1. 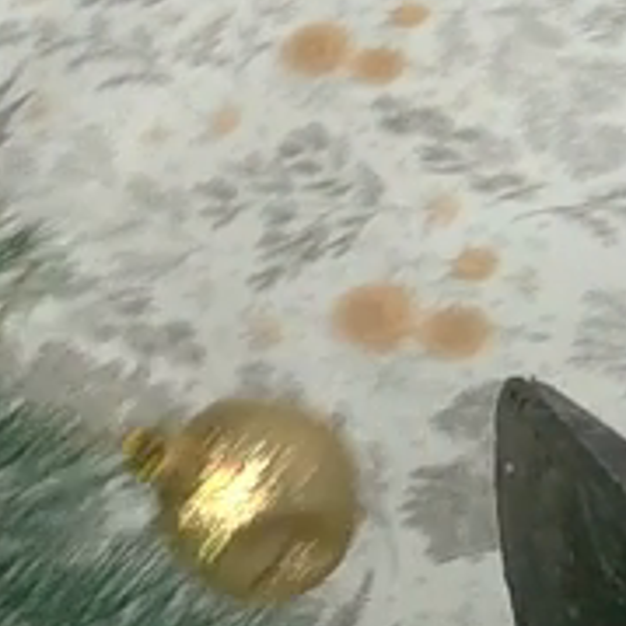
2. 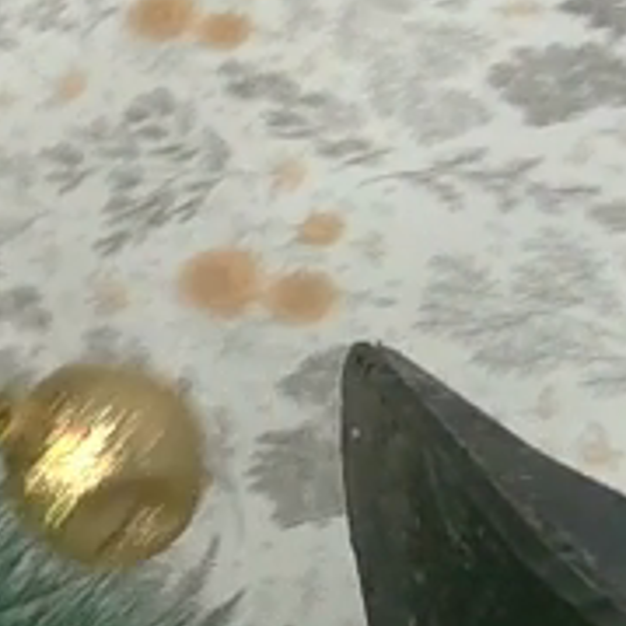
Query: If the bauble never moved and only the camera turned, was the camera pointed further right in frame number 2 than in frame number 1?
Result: yes
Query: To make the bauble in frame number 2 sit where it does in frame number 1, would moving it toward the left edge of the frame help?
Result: no
